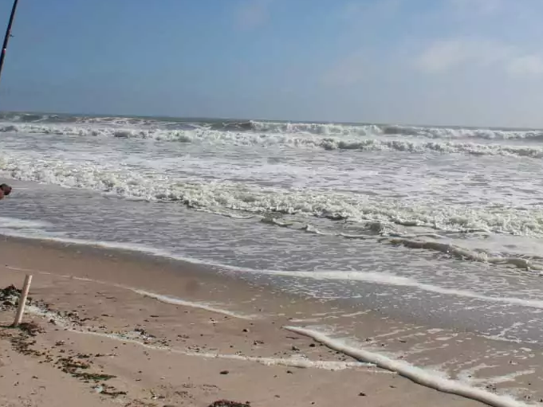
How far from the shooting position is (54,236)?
8.48 meters

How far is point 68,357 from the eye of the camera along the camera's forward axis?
13.5 feet

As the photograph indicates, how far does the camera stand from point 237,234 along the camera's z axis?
28.5 feet

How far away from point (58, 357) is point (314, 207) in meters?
6.77

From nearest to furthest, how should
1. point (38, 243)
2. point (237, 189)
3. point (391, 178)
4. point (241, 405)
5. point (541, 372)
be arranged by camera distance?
point (241, 405) < point (541, 372) < point (38, 243) < point (237, 189) < point (391, 178)

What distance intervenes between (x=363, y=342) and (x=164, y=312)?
1730 millimetres

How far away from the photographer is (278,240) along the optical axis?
27.2 feet

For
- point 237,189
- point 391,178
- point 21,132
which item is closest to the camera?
point 237,189

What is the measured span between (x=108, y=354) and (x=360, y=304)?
2378mm

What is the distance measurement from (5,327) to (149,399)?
175 cm

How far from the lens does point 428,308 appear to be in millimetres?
5527

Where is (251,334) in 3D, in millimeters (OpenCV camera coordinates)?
(-150, 1003, 4769)

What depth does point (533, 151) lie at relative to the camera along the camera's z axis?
2530 centimetres

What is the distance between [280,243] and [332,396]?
14.8 feet

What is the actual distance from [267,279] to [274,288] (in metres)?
0.32

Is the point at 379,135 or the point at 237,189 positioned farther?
the point at 379,135

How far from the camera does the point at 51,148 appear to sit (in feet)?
74.8

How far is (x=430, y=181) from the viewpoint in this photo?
14.2 m

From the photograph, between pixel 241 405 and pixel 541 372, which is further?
pixel 541 372

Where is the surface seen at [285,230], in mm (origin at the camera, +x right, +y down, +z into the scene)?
(211, 390, 8960)

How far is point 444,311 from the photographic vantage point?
548cm

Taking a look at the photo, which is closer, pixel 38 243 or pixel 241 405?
pixel 241 405

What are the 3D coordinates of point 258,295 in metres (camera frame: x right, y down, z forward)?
(-0.12, 0.87, 5.92)
